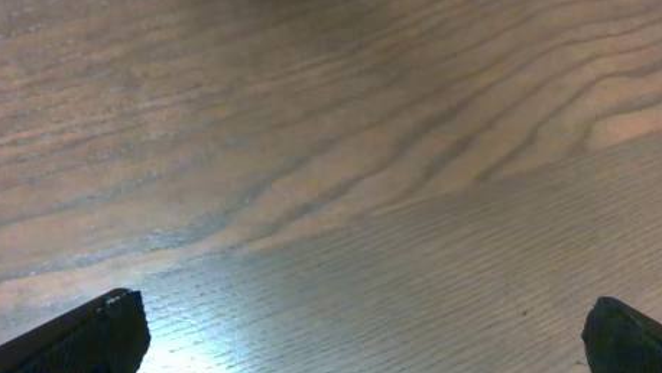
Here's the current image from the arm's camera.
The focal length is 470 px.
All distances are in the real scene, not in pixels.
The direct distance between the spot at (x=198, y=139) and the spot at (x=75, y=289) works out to 9.6 centimetres.
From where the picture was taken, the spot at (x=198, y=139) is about 24.6 centimetres away.
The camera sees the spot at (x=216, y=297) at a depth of 25.5 centimetres.
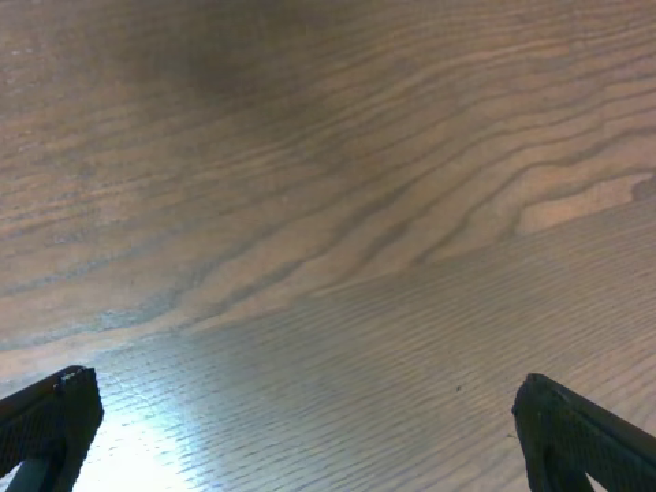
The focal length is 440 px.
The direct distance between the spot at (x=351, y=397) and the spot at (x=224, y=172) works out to 15.5 centimetres.
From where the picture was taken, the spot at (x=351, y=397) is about 27.5 centimetres away.
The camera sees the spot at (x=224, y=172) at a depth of 24.7 centimetres.
